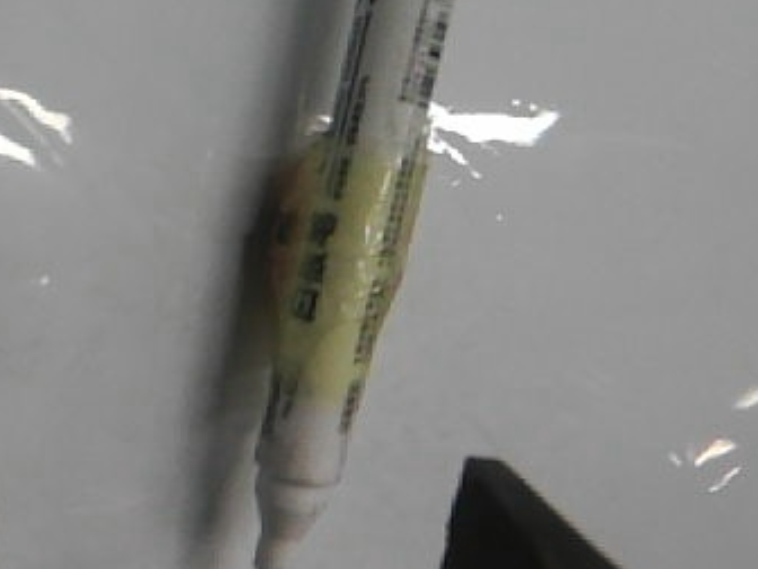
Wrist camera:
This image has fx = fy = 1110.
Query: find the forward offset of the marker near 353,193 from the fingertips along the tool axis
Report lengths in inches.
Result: 3.0 inches
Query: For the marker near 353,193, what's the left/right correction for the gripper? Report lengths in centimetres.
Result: 2.2 centimetres to the right
